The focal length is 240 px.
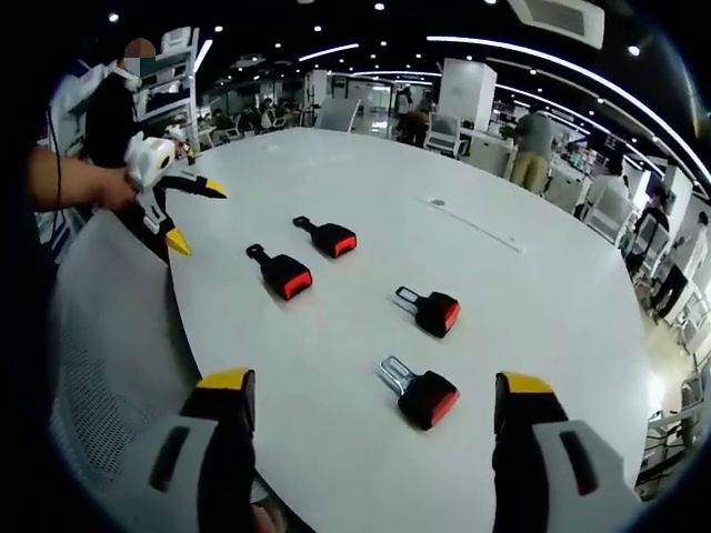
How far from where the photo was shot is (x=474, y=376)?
0.763 feet

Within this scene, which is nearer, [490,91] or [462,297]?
[462,297]

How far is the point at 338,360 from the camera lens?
247 mm

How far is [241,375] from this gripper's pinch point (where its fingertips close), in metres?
0.071

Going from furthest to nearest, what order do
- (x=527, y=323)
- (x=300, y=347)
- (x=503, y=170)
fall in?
(x=503, y=170) > (x=527, y=323) > (x=300, y=347)

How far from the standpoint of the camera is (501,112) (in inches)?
156.62

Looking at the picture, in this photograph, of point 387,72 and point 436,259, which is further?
point 387,72

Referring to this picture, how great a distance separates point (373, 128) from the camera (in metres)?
4.874

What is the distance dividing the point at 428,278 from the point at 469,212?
30.3 centimetres

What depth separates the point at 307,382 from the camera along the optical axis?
225 millimetres

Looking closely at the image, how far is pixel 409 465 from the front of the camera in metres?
0.161

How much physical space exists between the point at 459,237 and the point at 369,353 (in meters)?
0.319

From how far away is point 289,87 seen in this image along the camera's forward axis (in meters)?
4.610

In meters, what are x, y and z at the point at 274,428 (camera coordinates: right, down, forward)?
(-0.088, 0.154, 0.182)

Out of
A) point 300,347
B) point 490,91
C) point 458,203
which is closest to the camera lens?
point 300,347

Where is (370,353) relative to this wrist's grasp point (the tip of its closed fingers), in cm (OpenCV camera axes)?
(0.3, 3.1, 13.1)

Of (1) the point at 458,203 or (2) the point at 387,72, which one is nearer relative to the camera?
(1) the point at 458,203

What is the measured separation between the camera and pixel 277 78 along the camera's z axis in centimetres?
448.5

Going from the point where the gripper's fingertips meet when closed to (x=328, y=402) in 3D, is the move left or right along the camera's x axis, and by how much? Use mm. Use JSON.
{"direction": "left", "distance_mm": 41}

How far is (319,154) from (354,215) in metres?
0.574

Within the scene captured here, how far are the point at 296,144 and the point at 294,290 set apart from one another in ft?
3.518

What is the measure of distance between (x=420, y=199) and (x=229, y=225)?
1.530ft

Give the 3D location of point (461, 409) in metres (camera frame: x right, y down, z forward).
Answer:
(0.103, 0.146, 0.204)

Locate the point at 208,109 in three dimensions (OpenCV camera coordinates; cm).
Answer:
(-408.7, -425.9, 400.7)

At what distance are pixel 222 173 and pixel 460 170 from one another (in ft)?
3.135

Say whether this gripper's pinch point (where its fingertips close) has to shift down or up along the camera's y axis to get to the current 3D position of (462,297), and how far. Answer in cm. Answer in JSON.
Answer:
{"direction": "up", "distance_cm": 2.4}

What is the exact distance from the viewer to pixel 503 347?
26.2 cm
